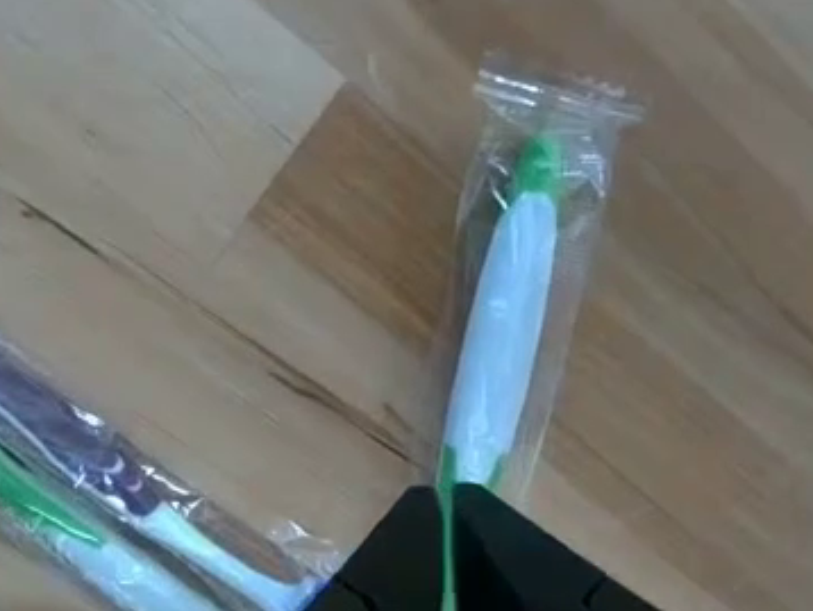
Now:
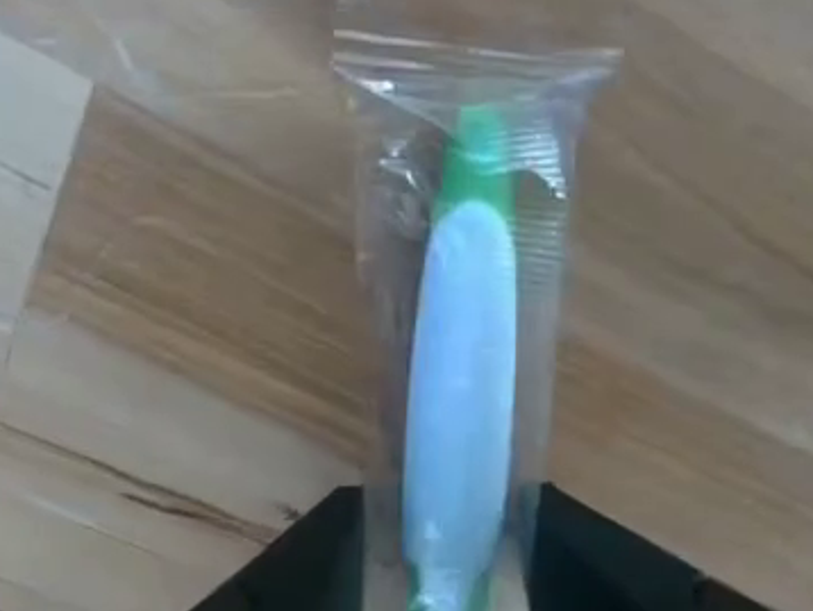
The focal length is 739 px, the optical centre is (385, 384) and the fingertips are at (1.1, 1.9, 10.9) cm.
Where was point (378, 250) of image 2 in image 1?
[471, 216]
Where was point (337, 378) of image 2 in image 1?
[440, 308]
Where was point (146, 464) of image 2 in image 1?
[293, 353]
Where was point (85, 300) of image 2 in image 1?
[291, 227]
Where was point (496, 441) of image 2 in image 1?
[523, 366]
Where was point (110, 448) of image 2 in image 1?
[271, 336]
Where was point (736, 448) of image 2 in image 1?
[707, 418]
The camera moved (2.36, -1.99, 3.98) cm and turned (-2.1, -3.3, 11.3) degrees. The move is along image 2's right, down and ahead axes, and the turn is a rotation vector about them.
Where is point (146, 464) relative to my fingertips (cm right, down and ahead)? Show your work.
Same point in image 1: (293, 353)
Lens distortion: small
Corrected for the turn = (293, 353) rotated by (2.1, 3.3, -11.3) degrees = (329, 341)
Disparity in x = 329 − 146 = 183 px
Pixels from centre = 329 − 385 = -56 px
Depth = (focal length × move right − pixels from centre × move ahead) ÷ disparity = (739 × 2.36 − (-56) × 3.98) ÷ 183 = (1744.04 − (-222.88)) ÷ 183 = 1966.92 ÷ 183 = 10.7 cm
Right of the camera = (x − centre x) × depth ÷ focal length = (146 − 385) × 10.7 ÷ 739 = -3.5 cm
Down from the camera = (y − centre y) × depth ÷ focal length = (464 − 384) × 10.7 ÷ 739 = 1.2 cm
From the fingertips = (right, down, depth) − fingertips = (-3.5, 1.2, 10.7) − (1.1, 1.9, 10.9) = (-4.6, -0.7, -0.2) cm
Between the fingers? maybe
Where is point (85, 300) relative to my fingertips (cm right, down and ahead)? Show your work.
Same point in image 1: (291, 227)
Lens distortion: small
Corrected for the turn = (291, 227) rotated by (2.1, 3.3, -11.3) degrees = (302, 217)
Disparity in x = 302 − 85 = 217 px
Pixels from centre = 302 − 385 = -83 px
Depth = (focal length × move right − pixels from centre × move ahead) ÷ disparity = (739 × 2.36 − (-83) × 3.98) ÷ 217 = (1744.04 − (-330.34)) ÷ 217 = 2074.38 ÷ 217 = 9.6 cm
Right of the camera = (x − centre x) × depth ÷ focal length = (85 − 385) × 9.6 ÷ 739 = -3.9 cm
Down from the camera = (y − centre y) × depth ÷ focal length = (300 − 384) × 9.6 ÷ 739 = -1.1 cm
From the fingertips = (right, down, depth) − fingertips = (-3.9, -1.1, 9.6) − (1.1, 1.9, 10.9) = (-5.0, -3.0, -1.3) cm
Between the fingers? no
